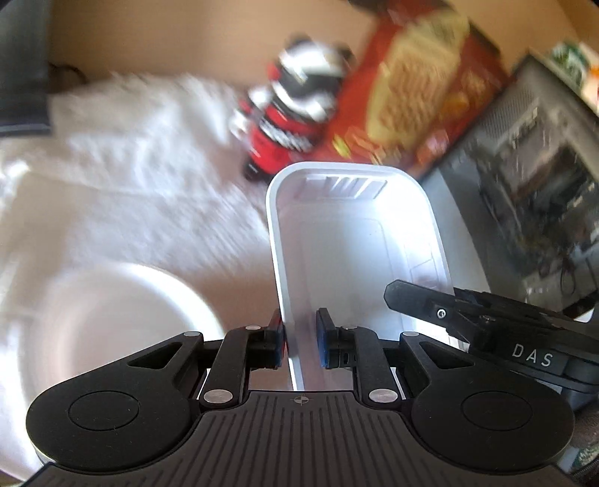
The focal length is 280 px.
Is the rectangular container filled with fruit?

No, the rectangular container is empty.

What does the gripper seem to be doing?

It seems to be gripping or about to grip the edge of a white rectangular container to move it.

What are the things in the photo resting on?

A surface covered with a white cloth

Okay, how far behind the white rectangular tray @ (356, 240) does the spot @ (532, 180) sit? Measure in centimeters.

9.5

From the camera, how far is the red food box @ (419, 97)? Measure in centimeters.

28.0

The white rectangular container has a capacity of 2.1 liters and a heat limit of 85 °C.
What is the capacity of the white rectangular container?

2.1 liters

